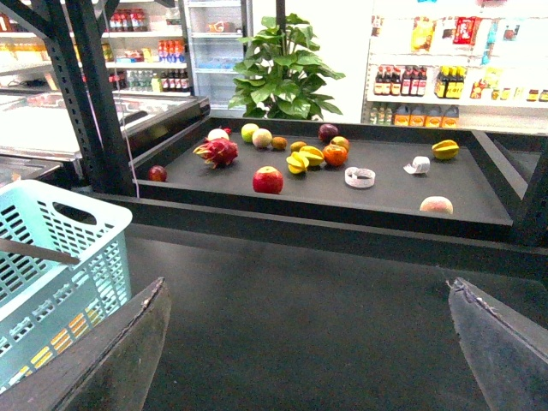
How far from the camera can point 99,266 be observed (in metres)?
0.462

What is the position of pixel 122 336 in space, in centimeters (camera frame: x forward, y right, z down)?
(7.4, -3.3, 2.8)

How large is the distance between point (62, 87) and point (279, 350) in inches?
30.52

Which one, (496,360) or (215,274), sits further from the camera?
(215,274)

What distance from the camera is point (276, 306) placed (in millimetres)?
653

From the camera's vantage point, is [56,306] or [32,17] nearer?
[56,306]

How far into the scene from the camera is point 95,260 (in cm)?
44.9

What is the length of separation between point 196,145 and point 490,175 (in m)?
1.075

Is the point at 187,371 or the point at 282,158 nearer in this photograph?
the point at 187,371

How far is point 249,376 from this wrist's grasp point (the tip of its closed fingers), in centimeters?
49.5

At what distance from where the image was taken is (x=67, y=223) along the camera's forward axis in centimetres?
59.4

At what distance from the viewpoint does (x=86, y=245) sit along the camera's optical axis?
589mm

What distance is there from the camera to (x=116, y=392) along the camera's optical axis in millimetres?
73

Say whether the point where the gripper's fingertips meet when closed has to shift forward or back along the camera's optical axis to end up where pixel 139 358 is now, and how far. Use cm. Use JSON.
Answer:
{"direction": "back", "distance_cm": 1.9}

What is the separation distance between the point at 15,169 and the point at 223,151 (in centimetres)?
59.7

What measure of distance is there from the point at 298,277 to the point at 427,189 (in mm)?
597

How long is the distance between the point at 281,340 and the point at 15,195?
0.530 metres

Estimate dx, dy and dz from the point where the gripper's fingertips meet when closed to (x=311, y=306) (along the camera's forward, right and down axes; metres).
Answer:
(0.552, 0.063, 0.163)

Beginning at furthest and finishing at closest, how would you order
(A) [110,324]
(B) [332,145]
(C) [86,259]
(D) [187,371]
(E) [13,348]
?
1. (B) [332,145]
2. (D) [187,371]
3. (C) [86,259]
4. (E) [13,348]
5. (A) [110,324]

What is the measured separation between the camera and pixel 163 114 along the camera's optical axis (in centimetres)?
131.2

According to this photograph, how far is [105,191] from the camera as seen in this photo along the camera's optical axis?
95.0 centimetres

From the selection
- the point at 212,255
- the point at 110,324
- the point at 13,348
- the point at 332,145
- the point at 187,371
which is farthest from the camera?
the point at 332,145

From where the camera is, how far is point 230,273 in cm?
73.6

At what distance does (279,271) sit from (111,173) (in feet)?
1.797

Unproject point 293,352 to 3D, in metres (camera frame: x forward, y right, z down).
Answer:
(0.569, 0.031, 0.239)

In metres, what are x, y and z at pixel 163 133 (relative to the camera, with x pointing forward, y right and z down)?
(1.285, -0.420, -0.290)

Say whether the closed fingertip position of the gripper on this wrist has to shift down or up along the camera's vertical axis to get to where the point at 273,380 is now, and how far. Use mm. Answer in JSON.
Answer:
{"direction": "down", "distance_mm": 243}
